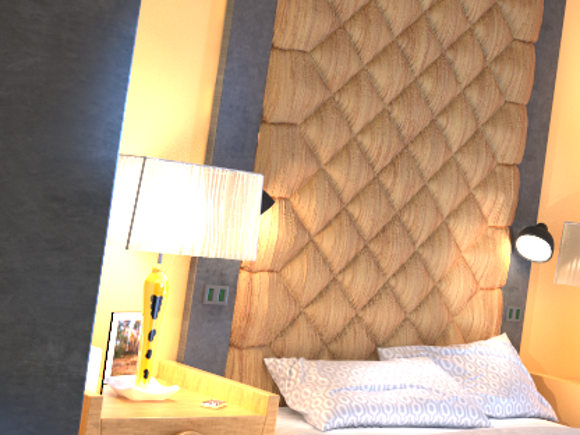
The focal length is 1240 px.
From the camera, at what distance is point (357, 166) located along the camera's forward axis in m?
5.12

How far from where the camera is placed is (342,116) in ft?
16.6

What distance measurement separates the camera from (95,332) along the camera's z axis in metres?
4.58

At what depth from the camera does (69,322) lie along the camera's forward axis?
10.2 ft

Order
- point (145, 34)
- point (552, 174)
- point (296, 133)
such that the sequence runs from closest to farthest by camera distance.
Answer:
point (145, 34), point (296, 133), point (552, 174)

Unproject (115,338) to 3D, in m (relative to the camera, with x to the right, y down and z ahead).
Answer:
(-0.61, 0.42, 4.47)

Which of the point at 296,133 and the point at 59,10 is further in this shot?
the point at 296,133

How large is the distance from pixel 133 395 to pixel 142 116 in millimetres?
1047

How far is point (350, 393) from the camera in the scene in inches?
186

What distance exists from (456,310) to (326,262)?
0.80 meters

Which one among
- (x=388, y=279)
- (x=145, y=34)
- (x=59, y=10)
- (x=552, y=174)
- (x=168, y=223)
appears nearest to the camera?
(x=59, y=10)

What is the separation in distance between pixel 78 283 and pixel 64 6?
26.4 inches

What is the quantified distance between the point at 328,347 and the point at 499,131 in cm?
132

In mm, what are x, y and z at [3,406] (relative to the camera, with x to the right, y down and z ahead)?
(-666, 442, 3033)

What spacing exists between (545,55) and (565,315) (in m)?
1.34

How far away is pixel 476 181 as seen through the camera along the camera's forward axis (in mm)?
5579

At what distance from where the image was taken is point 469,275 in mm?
5591

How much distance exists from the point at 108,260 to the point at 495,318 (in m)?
1.98

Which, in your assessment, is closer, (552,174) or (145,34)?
(145,34)

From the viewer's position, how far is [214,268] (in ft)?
15.7

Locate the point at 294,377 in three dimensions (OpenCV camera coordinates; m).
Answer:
(0.02, 0.62, 4.85)

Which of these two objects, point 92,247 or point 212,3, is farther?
point 212,3

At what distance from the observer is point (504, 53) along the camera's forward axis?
5630 mm
